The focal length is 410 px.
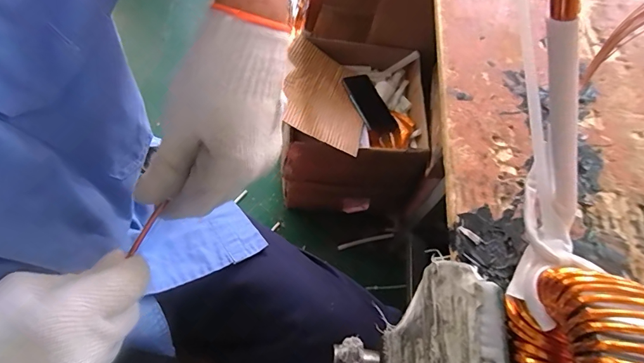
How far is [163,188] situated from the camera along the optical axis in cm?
26.7

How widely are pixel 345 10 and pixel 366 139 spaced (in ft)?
1.206

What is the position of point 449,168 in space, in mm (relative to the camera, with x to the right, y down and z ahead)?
(120, -13, 410)

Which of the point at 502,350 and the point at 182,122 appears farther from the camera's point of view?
the point at 182,122

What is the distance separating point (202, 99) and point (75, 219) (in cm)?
14.0

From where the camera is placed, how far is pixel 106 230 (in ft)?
1.023

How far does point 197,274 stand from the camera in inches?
16.57

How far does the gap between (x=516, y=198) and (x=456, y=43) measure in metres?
0.200

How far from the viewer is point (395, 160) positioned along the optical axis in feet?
3.003

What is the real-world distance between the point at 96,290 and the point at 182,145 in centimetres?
9.9

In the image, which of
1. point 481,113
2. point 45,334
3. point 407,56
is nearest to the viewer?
point 45,334

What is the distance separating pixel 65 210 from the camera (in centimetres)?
27.8

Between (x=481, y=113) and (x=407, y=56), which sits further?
(x=407, y=56)

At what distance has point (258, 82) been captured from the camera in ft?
0.818

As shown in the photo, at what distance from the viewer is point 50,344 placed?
19.9cm

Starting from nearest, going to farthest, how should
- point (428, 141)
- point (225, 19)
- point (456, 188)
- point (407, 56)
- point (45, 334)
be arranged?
point (45, 334) < point (225, 19) < point (456, 188) < point (428, 141) < point (407, 56)

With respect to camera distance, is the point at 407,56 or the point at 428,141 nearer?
the point at 428,141

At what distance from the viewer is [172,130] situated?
0.836 ft

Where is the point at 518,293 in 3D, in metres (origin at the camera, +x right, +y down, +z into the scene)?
(0.089, 0.051, 0.202)

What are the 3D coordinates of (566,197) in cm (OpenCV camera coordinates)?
(11.3, 0.7, 20.6)

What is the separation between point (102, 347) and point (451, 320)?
19.1 centimetres

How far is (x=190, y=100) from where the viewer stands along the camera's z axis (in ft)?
0.815

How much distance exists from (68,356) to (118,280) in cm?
4.7
